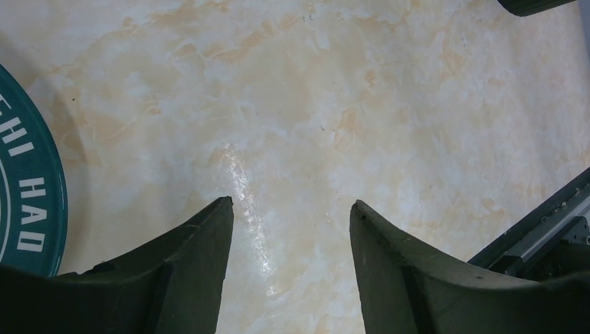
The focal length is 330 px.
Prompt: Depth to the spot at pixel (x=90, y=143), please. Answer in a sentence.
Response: The spot at pixel (x=90, y=143) lies at roughly 179 millimetres from the camera.

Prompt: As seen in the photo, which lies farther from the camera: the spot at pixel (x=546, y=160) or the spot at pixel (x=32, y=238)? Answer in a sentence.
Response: Of the pair the spot at pixel (x=546, y=160) and the spot at pixel (x=32, y=238), the one farther out is the spot at pixel (x=546, y=160).

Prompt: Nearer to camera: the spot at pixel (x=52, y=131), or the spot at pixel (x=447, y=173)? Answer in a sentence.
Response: Between the spot at pixel (x=52, y=131) and the spot at pixel (x=447, y=173), the lens is nearest to the spot at pixel (x=52, y=131).

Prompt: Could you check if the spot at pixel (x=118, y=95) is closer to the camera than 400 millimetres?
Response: Yep.

